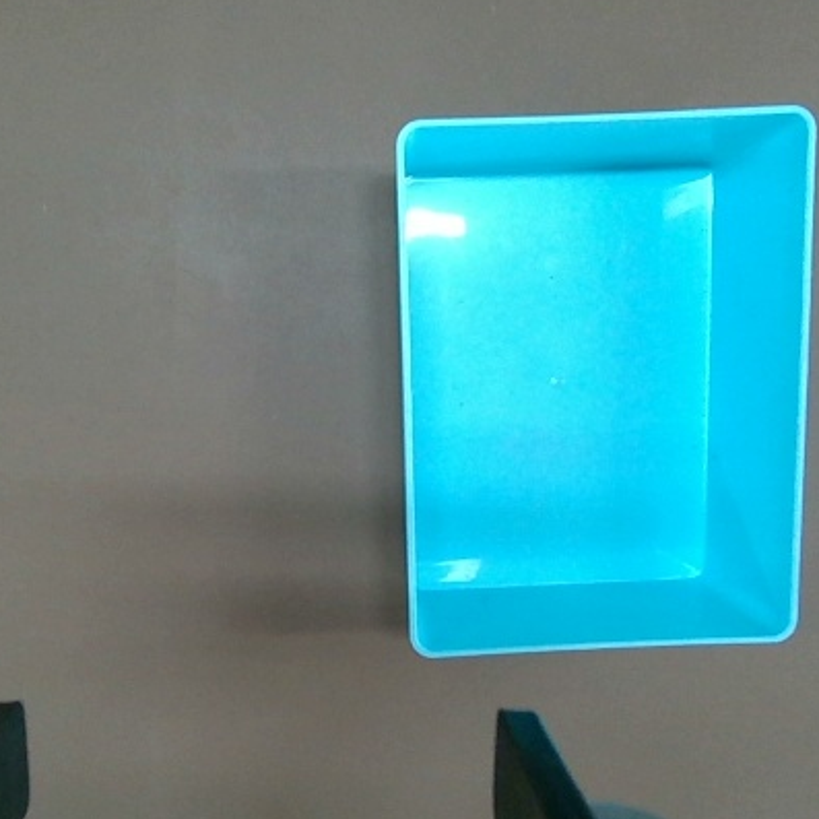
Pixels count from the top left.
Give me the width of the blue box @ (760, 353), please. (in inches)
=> 10.0 inches
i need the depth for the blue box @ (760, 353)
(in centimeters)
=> 51.3 centimeters
